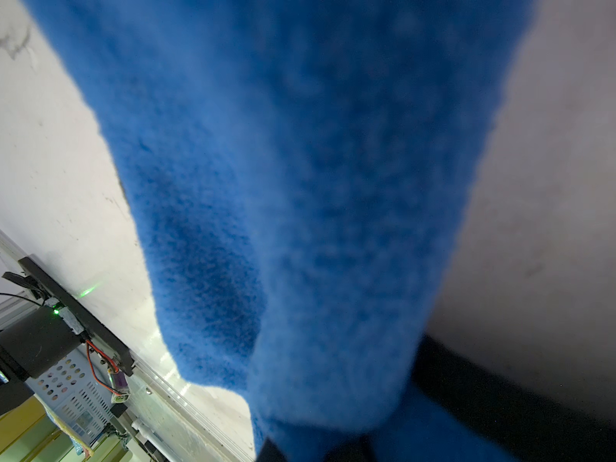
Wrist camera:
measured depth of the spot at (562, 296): 5.1 centimetres
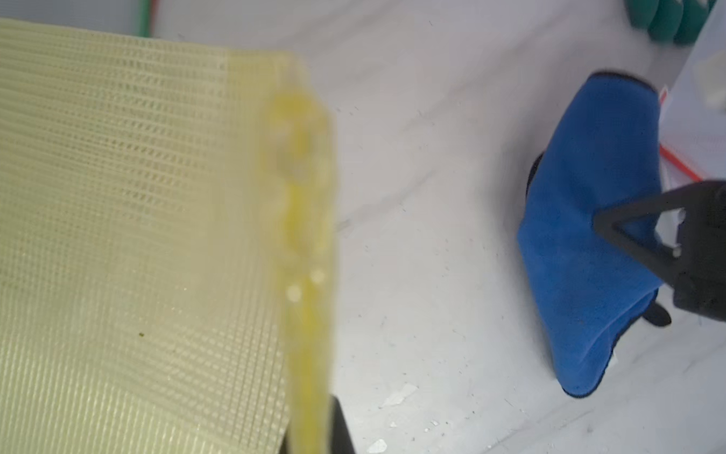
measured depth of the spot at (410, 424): 35.4 centimetres
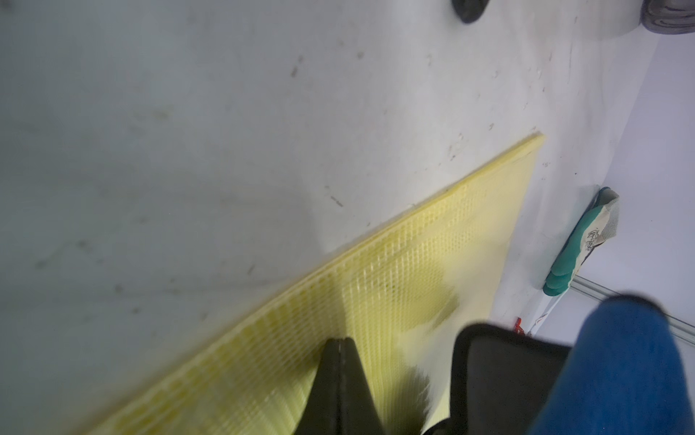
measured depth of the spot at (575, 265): 41.8 centimetres
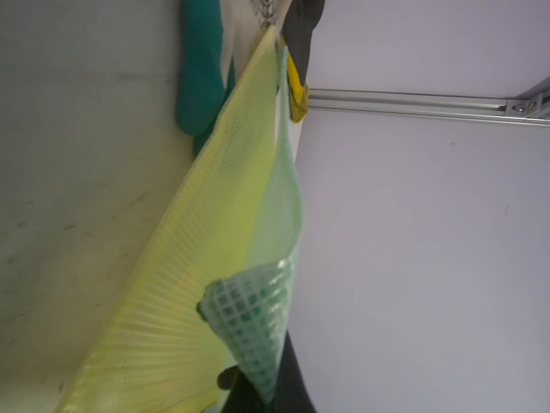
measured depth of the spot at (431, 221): 45.5 centimetres
